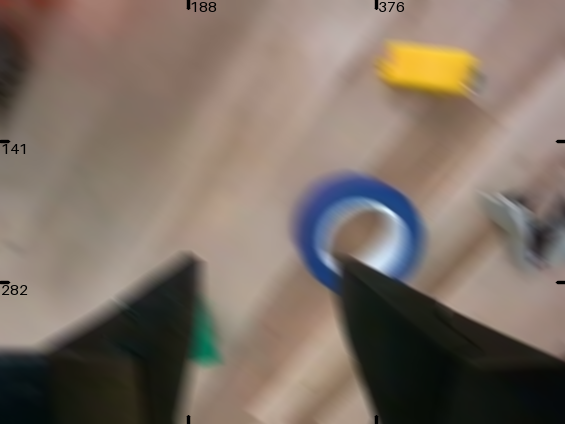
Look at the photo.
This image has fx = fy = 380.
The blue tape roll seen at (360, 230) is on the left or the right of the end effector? right
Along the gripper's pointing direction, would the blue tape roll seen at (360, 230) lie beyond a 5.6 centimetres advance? yes
